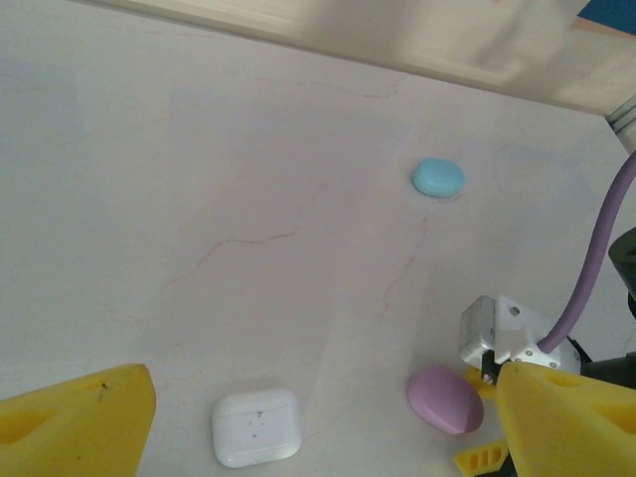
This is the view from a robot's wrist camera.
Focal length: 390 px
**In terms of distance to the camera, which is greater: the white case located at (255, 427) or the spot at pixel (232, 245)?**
the spot at pixel (232, 245)

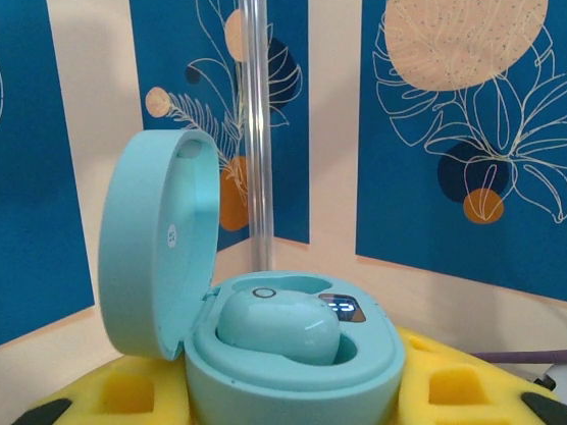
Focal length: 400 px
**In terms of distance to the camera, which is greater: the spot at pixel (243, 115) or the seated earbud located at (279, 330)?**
the spot at pixel (243, 115)

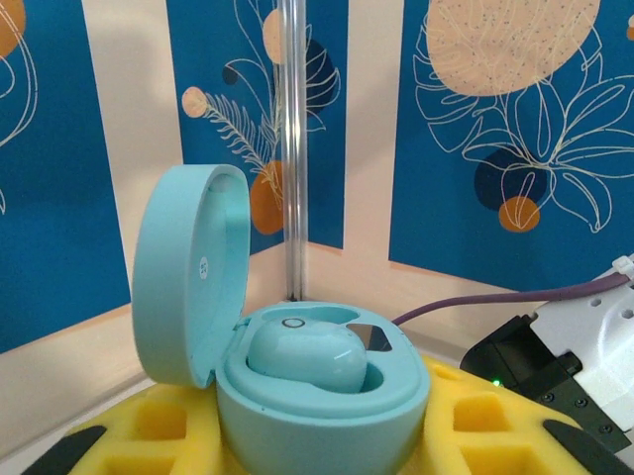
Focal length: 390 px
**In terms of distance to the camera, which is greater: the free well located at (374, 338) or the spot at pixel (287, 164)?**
the spot at pixel (287, 164)

